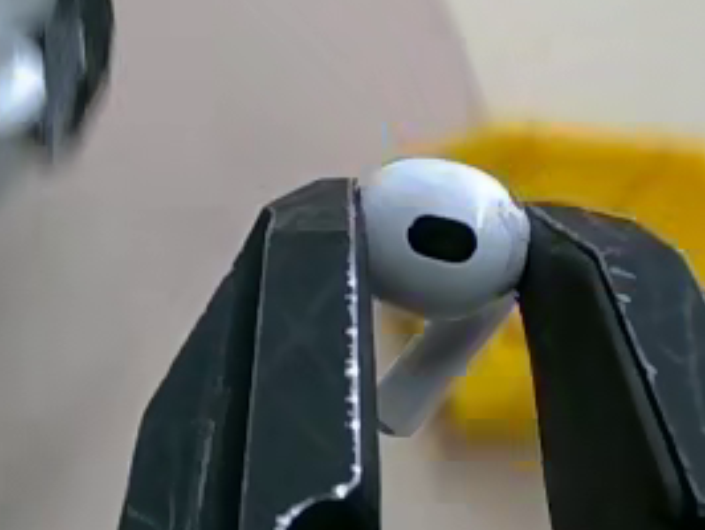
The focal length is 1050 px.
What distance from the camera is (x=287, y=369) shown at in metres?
0.067

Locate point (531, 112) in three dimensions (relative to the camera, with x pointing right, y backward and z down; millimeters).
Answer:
(99, -574, -85)

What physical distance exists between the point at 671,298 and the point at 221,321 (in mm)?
32

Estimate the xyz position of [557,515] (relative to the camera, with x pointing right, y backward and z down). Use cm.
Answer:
(1.5, -8.1, 1.9)

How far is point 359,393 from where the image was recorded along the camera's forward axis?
0.065 m

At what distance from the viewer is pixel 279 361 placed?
2.65 inches

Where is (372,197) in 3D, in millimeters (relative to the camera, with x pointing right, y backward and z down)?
(2, -95, -6)

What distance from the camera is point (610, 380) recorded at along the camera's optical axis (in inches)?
2.76

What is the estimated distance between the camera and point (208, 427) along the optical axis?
65 mm

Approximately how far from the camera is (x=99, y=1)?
0.188 meters

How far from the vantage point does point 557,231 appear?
88 millimetres

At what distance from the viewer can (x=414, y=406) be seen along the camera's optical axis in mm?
111

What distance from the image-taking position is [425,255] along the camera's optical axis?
9.2cm
